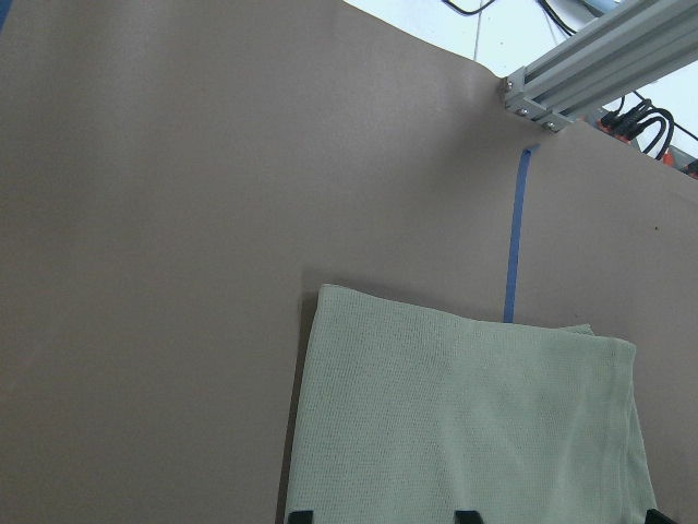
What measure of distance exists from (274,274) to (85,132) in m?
0.14

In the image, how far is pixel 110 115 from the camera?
31.1 centimetres

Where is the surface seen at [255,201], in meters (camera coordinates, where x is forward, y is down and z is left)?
(0.343, -0.043, 0.063)

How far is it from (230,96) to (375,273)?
160mm

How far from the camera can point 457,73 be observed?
43.9cm

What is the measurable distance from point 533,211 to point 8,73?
402 mm

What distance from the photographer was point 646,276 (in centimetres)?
50.8

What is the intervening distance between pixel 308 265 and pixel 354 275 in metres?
0.04

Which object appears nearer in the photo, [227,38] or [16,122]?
[16,122]

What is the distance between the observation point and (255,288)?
334mm

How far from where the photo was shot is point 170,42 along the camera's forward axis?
1.097 ft

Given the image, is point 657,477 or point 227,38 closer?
point 227,38

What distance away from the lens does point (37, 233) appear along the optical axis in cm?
28.5

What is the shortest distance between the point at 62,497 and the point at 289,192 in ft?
0.73

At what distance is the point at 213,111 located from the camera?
13.40 inches

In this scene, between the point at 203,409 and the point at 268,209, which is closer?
the point at 203,409

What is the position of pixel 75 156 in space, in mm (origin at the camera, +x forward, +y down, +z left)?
(299, -64, 162)

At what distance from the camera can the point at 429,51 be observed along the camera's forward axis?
0.43 metres

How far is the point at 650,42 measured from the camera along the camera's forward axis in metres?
0.35

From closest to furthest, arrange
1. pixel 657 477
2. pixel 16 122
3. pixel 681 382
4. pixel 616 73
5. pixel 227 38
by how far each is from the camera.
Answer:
pixel 16 122 → pixel 227 38 → pixel 616 73 → pixel 657 477 → pixel 681 382

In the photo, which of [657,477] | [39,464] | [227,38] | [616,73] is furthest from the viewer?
[657,477]

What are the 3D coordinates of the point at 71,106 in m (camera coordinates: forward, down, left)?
(0.303, -0.095, 0.166)

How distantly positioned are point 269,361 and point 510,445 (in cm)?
21.0
